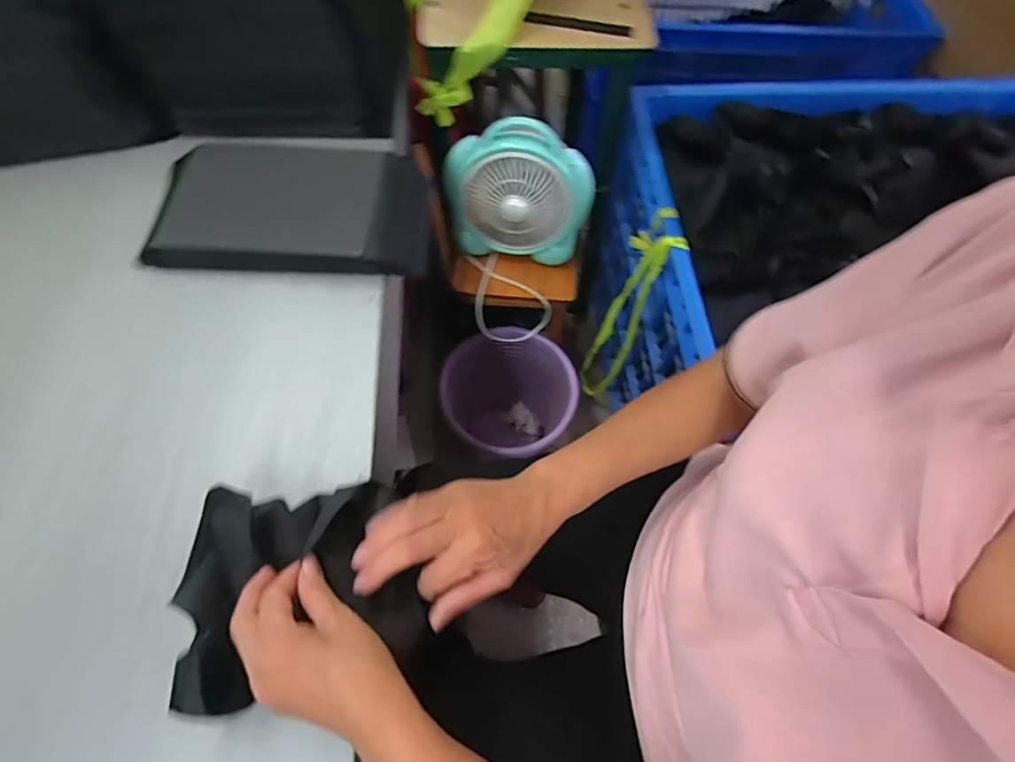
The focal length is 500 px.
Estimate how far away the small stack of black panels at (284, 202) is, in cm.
56.9
